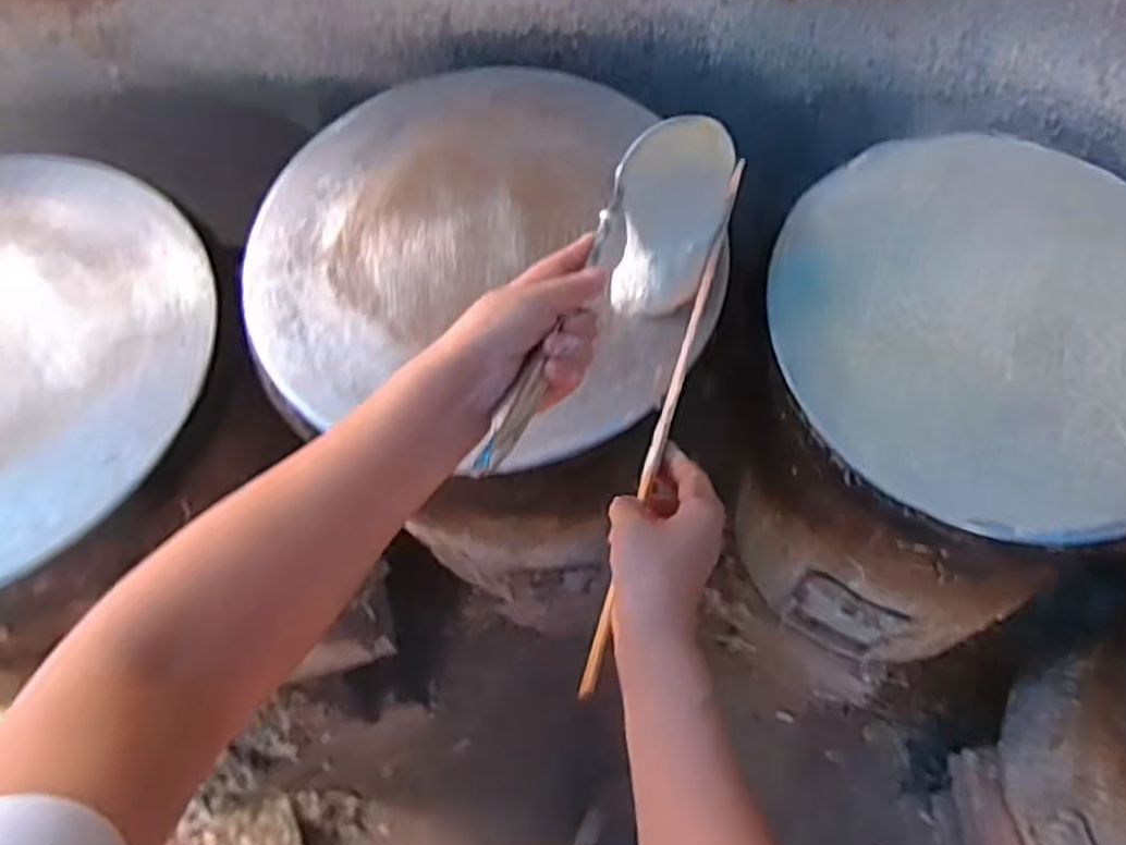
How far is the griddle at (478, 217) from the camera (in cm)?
66.1
